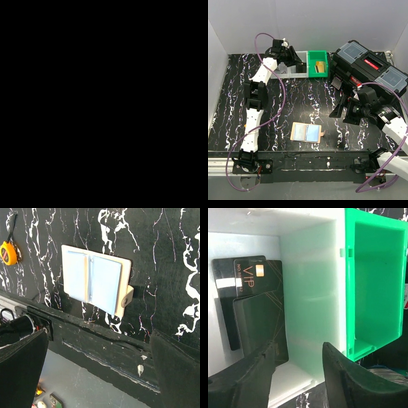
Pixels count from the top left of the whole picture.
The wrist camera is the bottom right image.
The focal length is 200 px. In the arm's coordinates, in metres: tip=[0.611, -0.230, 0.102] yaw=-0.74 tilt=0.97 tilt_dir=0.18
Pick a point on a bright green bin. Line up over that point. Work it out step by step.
Bright green bin: pixel (376, 278)
Spot straight below the gripper: (250, 330)
Offset right in the image ~ 0.164 m
Offset up in the image ~ 0.055 m
Image right, in the arm's axes = (cos(yaw), sin(yaw)) = (cos(-0.74), sin(-0.74)) = (0.738, -0.674)
Image up, in the arm's axes = (-sin(yaw), cos(yaw)) = (0.674, 0.738)
Move = offset right * image right + offset up * image up = 0.164 * (0.738, -0.674) + 0.055 * (0.674, 0.738) = (0.158, -0.070) m
Target = tip + move = (0.611, -0.230) + (0.158, -0.070) = (0.769, -0.300) m
Distance to move = sqrt(0.158**2 + (-0.070)**2) = 0.173 m
Already lined up (within 0.02 m)? 0.173 >= 0.02, so no
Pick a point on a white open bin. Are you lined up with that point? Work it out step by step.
White open bin: pixel (311, 292)
Spot straight below the gripper: (250, 330)
Offset right in the image ~ 0.043 m
Offset up in the image ~ 0.038 m
Image right, in the arm's axes = (cos(yaw), sin(yaw)) = (cos(-0.74), sin(-0.74)) = (0.738, -0.674)
Image up, in the arm's axes = (-sin(yaw), cos(yaw)) = (0.674, 0.738)
Move = offset right * image right + offset up * image up = 0.043 * (0.738, -0.674) + 0.038 * (0.674, 0.738) = (0.057, -0.001) m
Target = tip + move = (0.611, -0.230) + (0.057, -0.001) = (0.668, -0.231) m
Distance to move = sqrt(0.057**2 + (-0.001)**2) = 0.057 m
Lined up (within 0.02 m)? 0.057 >= 0.02, so no
